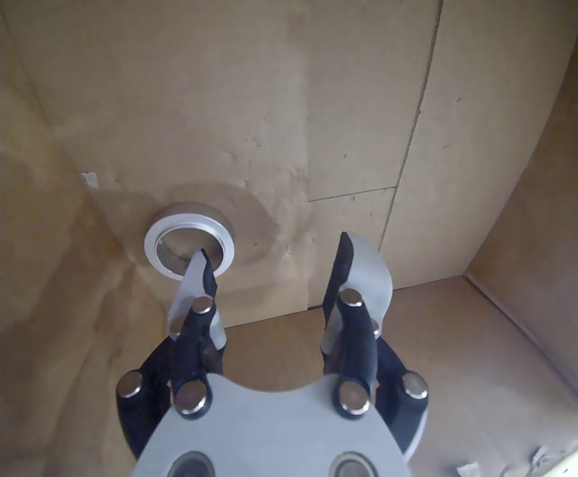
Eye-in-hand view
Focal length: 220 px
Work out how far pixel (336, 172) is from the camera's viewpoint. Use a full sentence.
Pixel (336, 172) sits 12.6 centimetres from the camera.

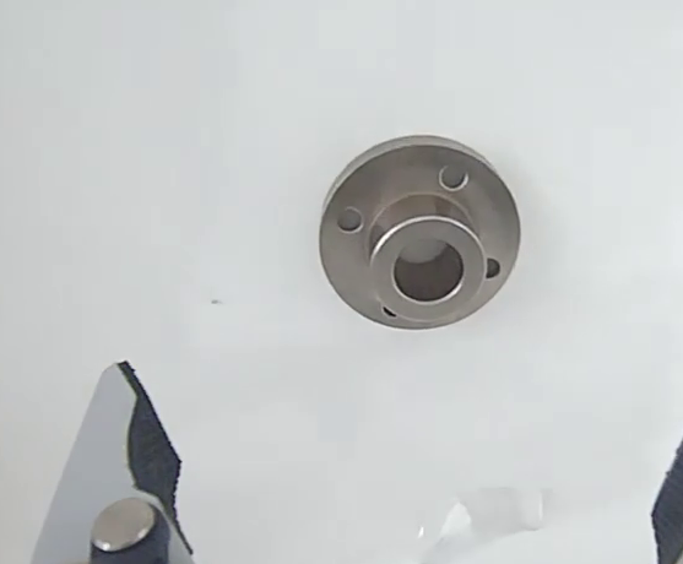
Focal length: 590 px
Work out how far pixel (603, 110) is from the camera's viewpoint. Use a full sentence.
Pixel (603, 110) sits 14.6 centimetres from the camera.

